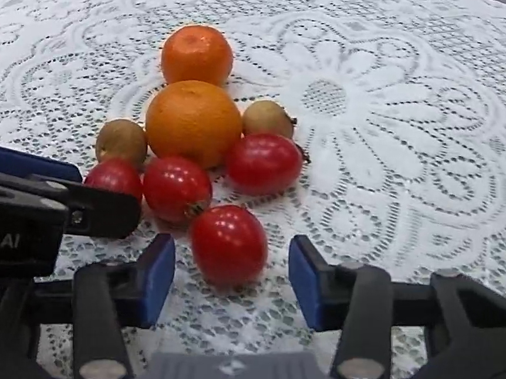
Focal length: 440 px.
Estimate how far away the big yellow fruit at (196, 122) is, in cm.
21.3
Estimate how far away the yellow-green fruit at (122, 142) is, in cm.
22.4
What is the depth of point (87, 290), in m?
0.09
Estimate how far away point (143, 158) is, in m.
0.22
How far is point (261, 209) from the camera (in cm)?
20.5
